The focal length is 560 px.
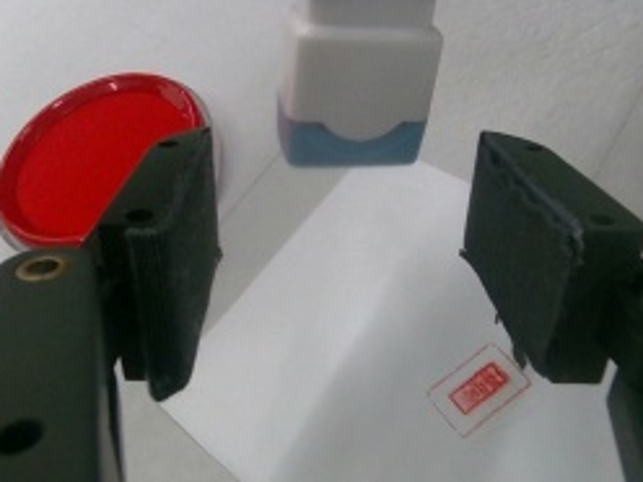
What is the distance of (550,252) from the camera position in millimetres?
84

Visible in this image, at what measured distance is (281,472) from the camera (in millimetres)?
138

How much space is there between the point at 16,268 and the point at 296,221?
0.345 ft

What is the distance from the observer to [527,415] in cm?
13.4

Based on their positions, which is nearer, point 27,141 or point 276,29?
point 27,141

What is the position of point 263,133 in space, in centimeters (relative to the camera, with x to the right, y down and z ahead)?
(-2.1, -3.8, 19.9)

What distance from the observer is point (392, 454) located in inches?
5.31

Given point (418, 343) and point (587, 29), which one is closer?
point (418, 343)

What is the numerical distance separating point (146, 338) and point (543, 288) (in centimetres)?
6.2

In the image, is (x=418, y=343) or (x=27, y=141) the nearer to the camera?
(x=418, y=343)

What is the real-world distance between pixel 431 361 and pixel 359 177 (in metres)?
0.064

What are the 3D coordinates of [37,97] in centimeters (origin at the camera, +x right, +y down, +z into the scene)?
(-12.2, -6.2, 23.6)

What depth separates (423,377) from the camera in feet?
0.470

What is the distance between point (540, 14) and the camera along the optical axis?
8.05 inches

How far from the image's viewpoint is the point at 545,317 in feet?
0.285

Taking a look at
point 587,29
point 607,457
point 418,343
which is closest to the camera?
point 607,457

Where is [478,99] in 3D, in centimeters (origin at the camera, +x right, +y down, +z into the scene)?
(5.2, -4.7, 18.8)

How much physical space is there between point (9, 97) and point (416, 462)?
0.733ft

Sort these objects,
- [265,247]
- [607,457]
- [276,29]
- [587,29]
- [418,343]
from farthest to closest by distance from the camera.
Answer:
[276,29]
[587,29]
[265,247]
[418,343]
[607,457]

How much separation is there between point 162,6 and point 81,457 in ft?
0.804

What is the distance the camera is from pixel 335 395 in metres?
0.145

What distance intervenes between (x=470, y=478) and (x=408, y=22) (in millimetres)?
99

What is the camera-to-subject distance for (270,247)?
0.173m
